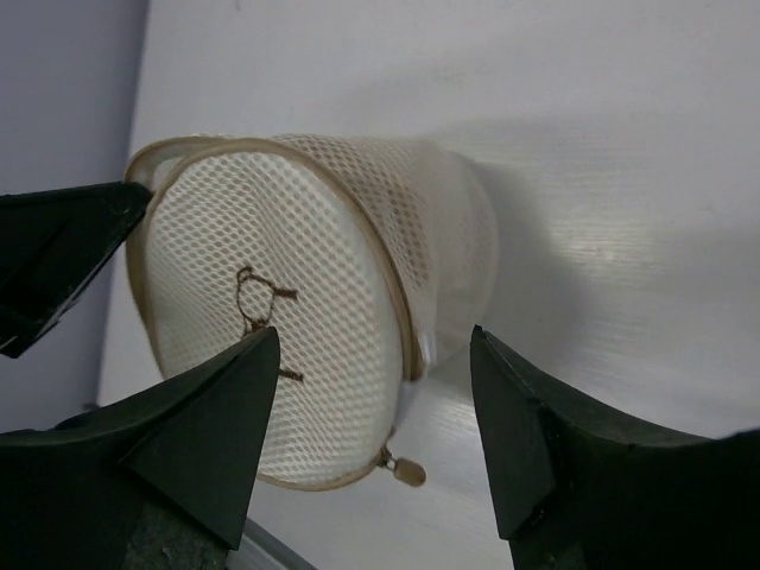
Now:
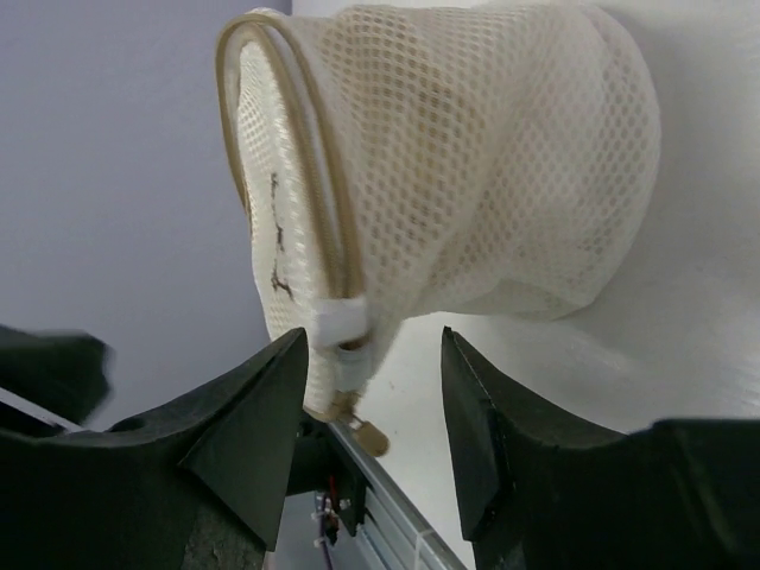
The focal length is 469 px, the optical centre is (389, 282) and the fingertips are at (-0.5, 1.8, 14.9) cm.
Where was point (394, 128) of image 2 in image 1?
[384, 215]
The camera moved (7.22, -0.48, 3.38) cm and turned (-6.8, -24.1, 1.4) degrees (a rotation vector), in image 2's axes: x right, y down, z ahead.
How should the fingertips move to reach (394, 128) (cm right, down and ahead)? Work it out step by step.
Match in image 1: (384, 215)
Lens distortion: small
With the camera's turn undone = (384, 215) rotated by (6.8, 24.1, -1.4) degrees = (593, 145)
Shift in x = 593 - 394 = 199 px
Pixels from centre = 593 - 389 = 204 px
Depth = (focal length · move right - pixels from centre · move ahead) / shift = (469 · 7.22 - 204 · 3.38) / 199 = (3386.18 - 689.52) / 199 = 2696.66 / 199 = 13.6 cm
Right of the camera = (x - centre x) · depth / focal length = (394 - 389) · 13.6 / 469 = 0.1 cm
Down from the camera = (y - centre y) · depth / focal length = (128 - 282) · 13.6 / 469 = -4.5 cm
Offset = (right, down, depth) - fingertips = (0.1, -4.5, 13.6) - (-0.5, 1.8, 14.9) = (0.6, -6.3, -1.3) cm
Between the fingers? no
